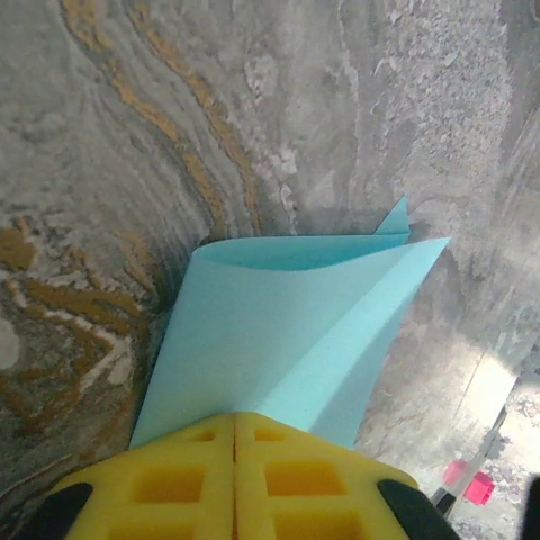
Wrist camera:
aim check on the light blue paper plane, tolerance 2 inches
Reply YES or NO.
Answer:
YES
What's the depth of the light blue paper plane in this frame? Round it. Reply in plain English.
Answer:
About 4 inches from the camera.
